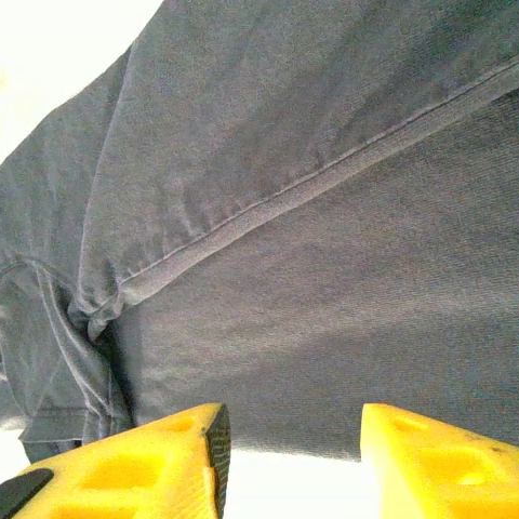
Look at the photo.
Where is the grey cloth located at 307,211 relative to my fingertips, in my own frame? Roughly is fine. That's 0 in to the right, 1 in up and 4 in forward.
